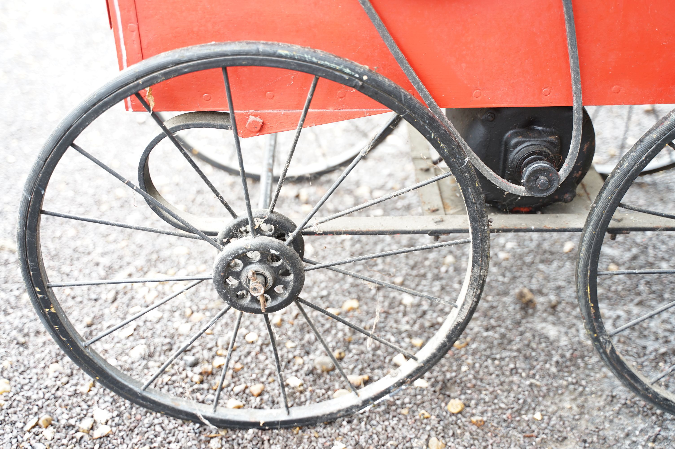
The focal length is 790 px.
What depth would a depth sensor at the camera report for the wire spoke at [239, 152]? No need to be exact. Around 812 mm.
What is the distance between the camera and the black cast iron housing? No need to be exact. It's 914 mm away.
For the black wheel hub at [258, 275] and the black rubber tire at [233, 59], which is farther from the camera? The black wheel hub lies farther out.
Tell me the depth offset from point [455, 68] to point [508, 351]. No need to be exact. I'd say 251 mm.
How far from the black rubber tire at [233, 59] is the wire spoke at [239, 152]? No need to be exact. I'd say 98 mm.
What distance separates the black wheel hub at [258, 275] from the black cast iron housing at [524, 149]? No need to be exact. Around 337 mm, point to point.
What's the straight distance from point [508, 351] over to point [606, 28]? No need to be exact. Approximately 463 mm.
